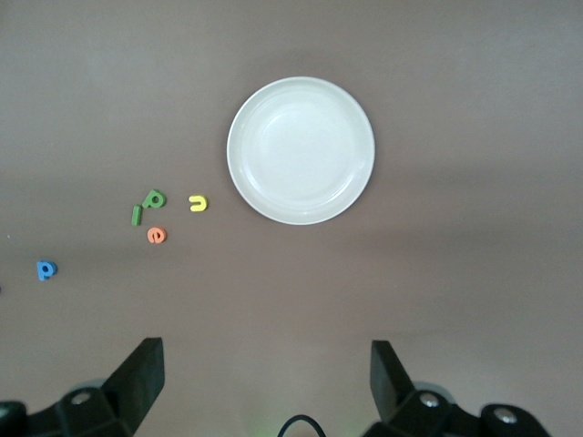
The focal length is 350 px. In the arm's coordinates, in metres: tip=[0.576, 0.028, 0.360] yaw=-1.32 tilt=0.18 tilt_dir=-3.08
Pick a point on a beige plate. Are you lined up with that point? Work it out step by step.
Beige plate: pixel (301, 150)
Where the gripper would land: (291, 189)
Offset right in the image ≈ 0.013 m
Offset up in the image ≈ 0.055 m
Image right, in the arm's axes = (cos(yaw), sin(yaw)) = (cos(-1.32), sin(-1.32)) = (0.248, -0.969)
Image up, in the arm's axes = (-sin(yaw), cos(yaw)) = (0.969, 0.248)
Move = offset right × image right + offset up × image up = 0.013 × (0.248, -0.969) + 0.055 × (0.969, 0.248) = (0.057, 0.001) m
New position = tip + move = (0.576, 0.028) + (0.057, 0.001) = (0.633, 0.029) m
Length of the move = √(0.057² + 0.001²) = 0.057 m
Lined up (within 0.02 m)? 0.057 ≥ 0.02, so no
